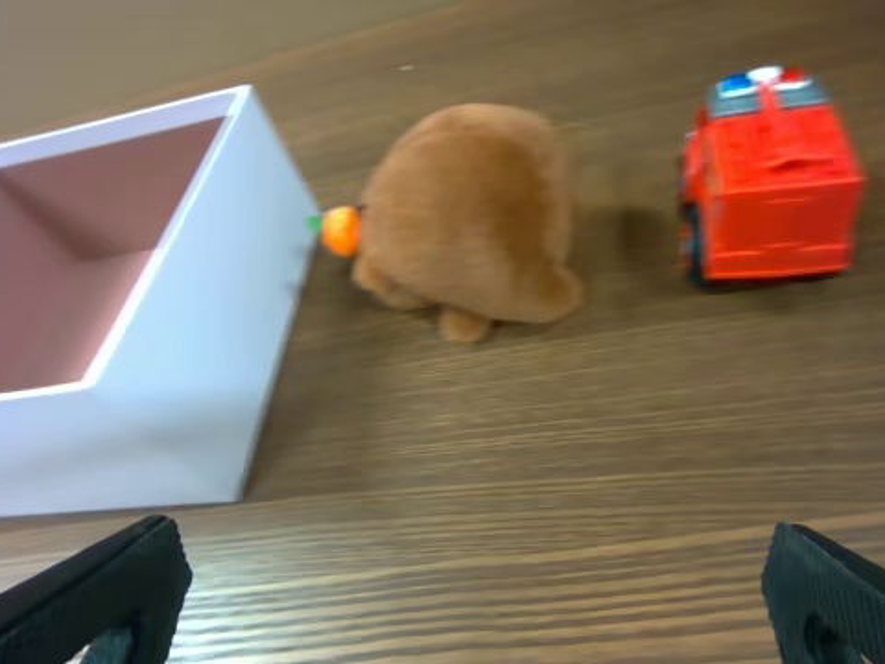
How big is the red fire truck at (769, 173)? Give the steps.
Physical size ≈ 8.6 cm
Endpoints: (761, 67), (777, 277)
Size in pixels = √((777 - 761)² + (277 - 67)²) = 211 px
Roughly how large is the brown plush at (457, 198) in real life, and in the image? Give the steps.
Physical size ≈ 10.3 cm
Endpoints: (447, 109), (474, 339)
Size in pixels = √((474 - 447)² + (339 - 109)²) = 232 px
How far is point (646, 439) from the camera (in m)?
0.231
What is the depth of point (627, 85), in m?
0.387
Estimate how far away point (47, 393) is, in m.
0.194
